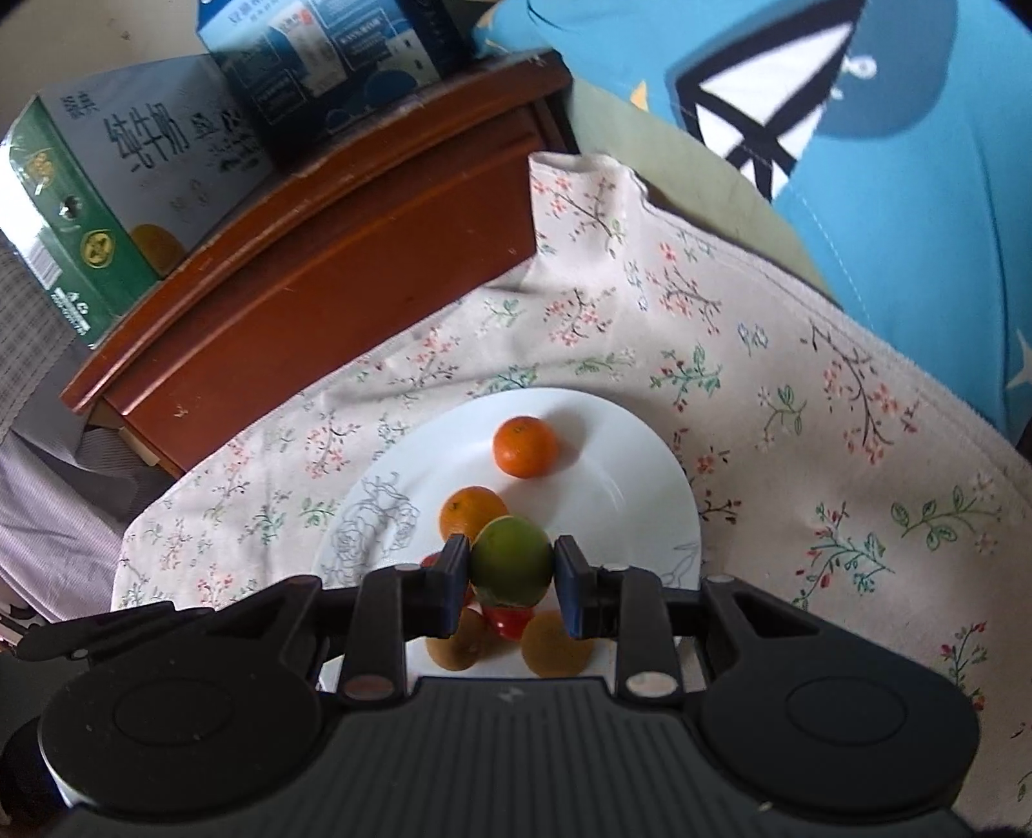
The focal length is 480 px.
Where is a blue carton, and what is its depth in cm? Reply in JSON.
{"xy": [309, 65], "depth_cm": 36.7}
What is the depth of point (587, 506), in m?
0.224
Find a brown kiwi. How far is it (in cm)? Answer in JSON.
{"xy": [456, 653], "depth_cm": 18.2}
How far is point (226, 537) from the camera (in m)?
0.332
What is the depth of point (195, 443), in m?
0.383
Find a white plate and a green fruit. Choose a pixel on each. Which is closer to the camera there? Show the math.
White plate: pixel (618, 493), depth ≈ 21.9 cm
Green fruit: pixel (510, 559), depth ≈ 13.1 cm
Comparison: 13.1 < 21.9
Answer: green fruit
